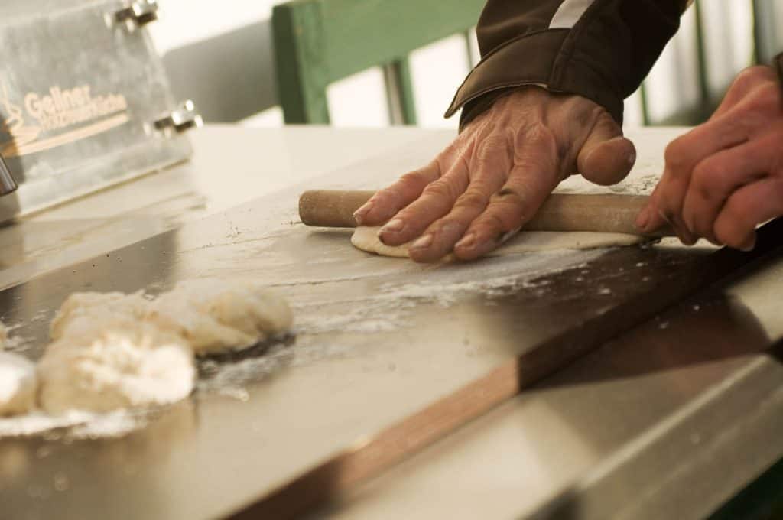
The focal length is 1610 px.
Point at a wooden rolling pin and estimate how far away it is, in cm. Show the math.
Location: (544, 221)
Opposite edges: (299, 205), (672, 233)
Apparent span = sqrt((672 - 299)^2 + (233 - 205)^2) = 374 px
True span ≈ 25.6 cm
Distance from the camera = focal length * true span / apparent span = 1610 * 25.6 / 374 = 110.2 cm
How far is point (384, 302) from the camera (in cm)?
101.8
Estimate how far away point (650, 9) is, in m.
1.281
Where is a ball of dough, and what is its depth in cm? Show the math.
Location: (115, 368)
Opposite edges: (39, 376), (193, 360)
Apparent span = sqrt((193 - 39)^2 + (376 - 360)^2) = 155 px
True span ≈ 8.9 cm
Distance from the camera = focal length * true span / apparent span = 1610 * 8.9 / 155 = 92.4 cm
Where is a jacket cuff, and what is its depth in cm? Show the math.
Location: (531, 71)
Opposite edges: (466, 77), (610, 82)
Apparent span = sqrt((610 - 466)^2 + (82 - 77)^2) = 144 px
True span ≈ 11.1 cm
Distance from the camera = focal length * true span / apparent span = 1610 * 11.1 / 144 = 124.1 cm
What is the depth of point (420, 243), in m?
1.085
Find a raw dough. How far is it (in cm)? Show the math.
Location: (511, 246)
Opposite edges: (353, 244), (644, 238)
Apparent span = sqrt((644 - 353)^2 + (244 - 238)^2) = 291 px
True span ≈ 19.8 cm
Distance from the camera = focal length * true span / apparent span = 1610 * 19.8 / 291 = 109.5 cm
